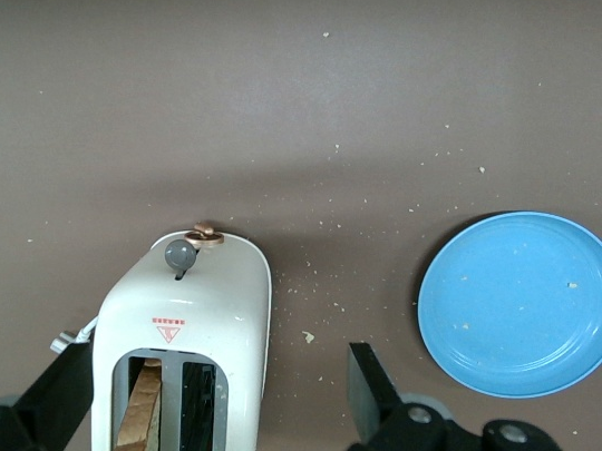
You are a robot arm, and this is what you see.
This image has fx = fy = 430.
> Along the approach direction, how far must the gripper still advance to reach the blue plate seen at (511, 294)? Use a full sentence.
To be level with the blue plate seen at (511, 294), the gripper must still advance 27.9 cm.
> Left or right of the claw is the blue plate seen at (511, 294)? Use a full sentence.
To grasp the blue plate seen at (511, 294), the jaws have to slide right.
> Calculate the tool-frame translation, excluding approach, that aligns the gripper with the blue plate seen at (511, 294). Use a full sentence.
To line the gripper up with the blue plate seen at (511, 294) in its own frame, it should move 28.4 cm right and 7.4 cm down.
